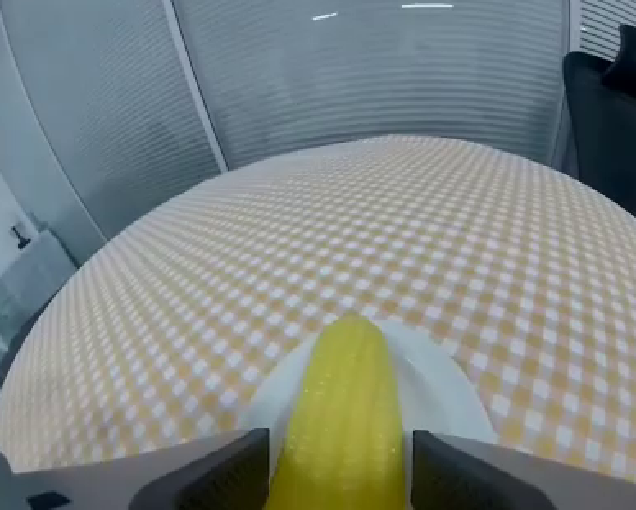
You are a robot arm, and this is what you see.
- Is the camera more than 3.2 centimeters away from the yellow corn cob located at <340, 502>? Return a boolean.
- True
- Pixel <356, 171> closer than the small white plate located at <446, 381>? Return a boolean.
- False
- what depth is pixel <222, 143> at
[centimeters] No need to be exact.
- About 85 centimeters.
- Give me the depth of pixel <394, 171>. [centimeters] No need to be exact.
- About 40 centimeters.
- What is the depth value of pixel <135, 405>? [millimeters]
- About 139 millimeters.
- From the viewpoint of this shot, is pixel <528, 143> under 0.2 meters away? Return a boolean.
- False
